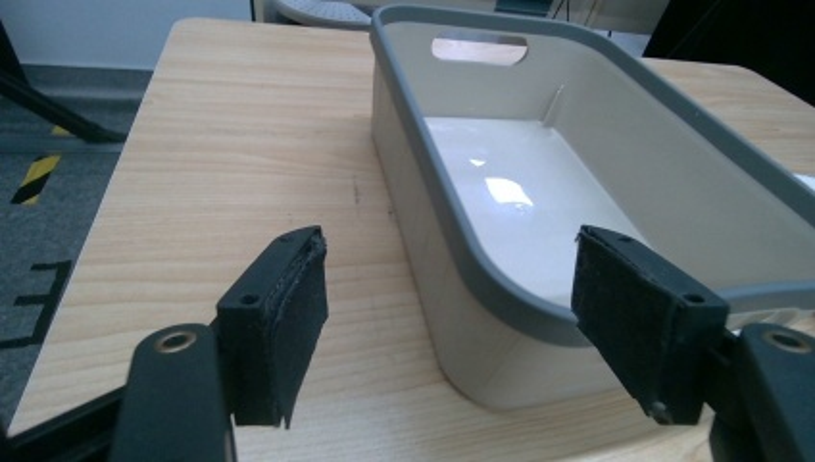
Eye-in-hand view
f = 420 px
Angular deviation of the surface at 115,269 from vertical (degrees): 90 deg
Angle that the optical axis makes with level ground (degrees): 44 deg
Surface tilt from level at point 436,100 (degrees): 85 deg
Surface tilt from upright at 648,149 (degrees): 3 deg
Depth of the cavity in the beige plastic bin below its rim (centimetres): 8.7 cm
